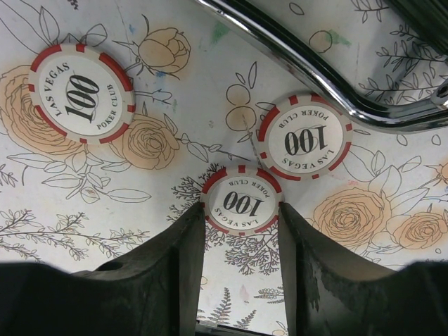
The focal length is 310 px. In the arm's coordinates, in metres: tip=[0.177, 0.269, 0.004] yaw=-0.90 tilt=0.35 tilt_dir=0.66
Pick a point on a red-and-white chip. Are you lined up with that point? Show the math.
Red-and-white chip: pixel (79, 84)
Spot straight below the gripper: (241, 208)
Offset right in the image ≈ -0.062 m
Offset up in the image ≈ 0.062 m
Image right, in the arm's axes = (cos(yaw), sin(yaw)) = (cos(-0.90), sin(-0.90)) = (0.622, -0.783)
Image up, in the arm's axes = (-sin(yaw), cos(yaw)) = (0.783, 0.622)
Move = offset right * image right + offset up * image up = -0.062 * (0.622, -0.783) + 0.062 * (0.783, 0.622) = (0.010, 0.087) m
New position = tip + move = (0.177, 0.269) + (0.010, 0.087) = (0.187, 0.356) m
Length of the move = sqrt(0.010^2 + 0.087^2) = 0.088 m
Lined up (within 0.02 m)? 0.088 >= 0.02, so no
